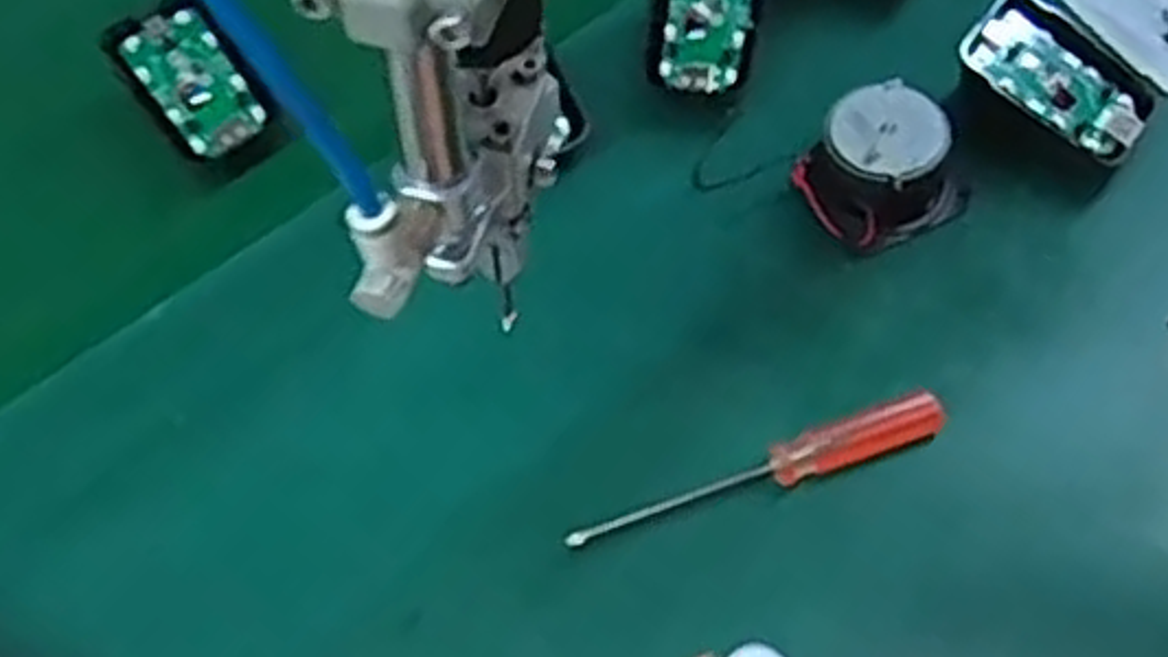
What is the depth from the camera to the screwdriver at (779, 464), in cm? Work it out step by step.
Edges: (564, 544), (944, 409)
Actual size parallel to the image plane ≈ 13.0 cm
Size in the image = √((944 − 564)² + (544 − 409)²) = 403 px
Focal length ≈ 1310 px
Distance = focal length × actual size / size in the image = 1310 × 13.0 / 403 = 42.3 cm
